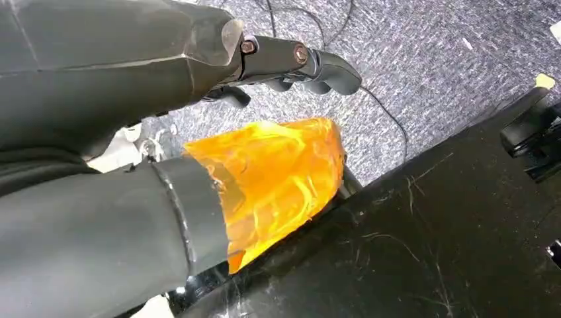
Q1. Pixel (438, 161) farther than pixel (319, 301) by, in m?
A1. Around 0.028 m, I think.

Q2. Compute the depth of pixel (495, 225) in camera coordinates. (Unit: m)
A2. Approximately 0.105 m.

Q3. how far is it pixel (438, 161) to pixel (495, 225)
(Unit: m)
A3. About 0.031 m apart.

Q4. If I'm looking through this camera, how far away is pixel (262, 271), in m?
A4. The depth is 0.089 m.

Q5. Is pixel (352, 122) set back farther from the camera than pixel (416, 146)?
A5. yes

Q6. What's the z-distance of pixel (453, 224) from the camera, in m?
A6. Looks like 0.102 m.

